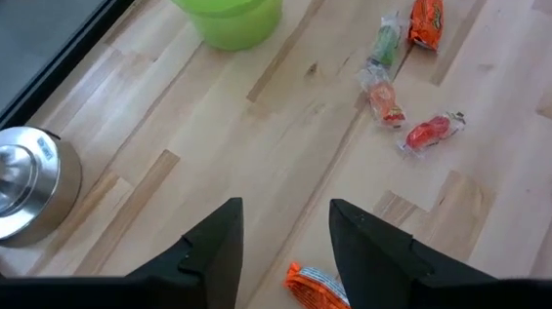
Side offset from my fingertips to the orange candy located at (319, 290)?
Estimate: 4.0 cm right.

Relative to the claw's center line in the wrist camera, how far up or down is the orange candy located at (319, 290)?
A correction of 13.9 cm down.

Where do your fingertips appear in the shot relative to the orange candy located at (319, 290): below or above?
The fingertips appear above the orange candy located at (319, 290) in the shot.

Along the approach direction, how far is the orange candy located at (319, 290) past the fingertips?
That'd be 11.2 cm.

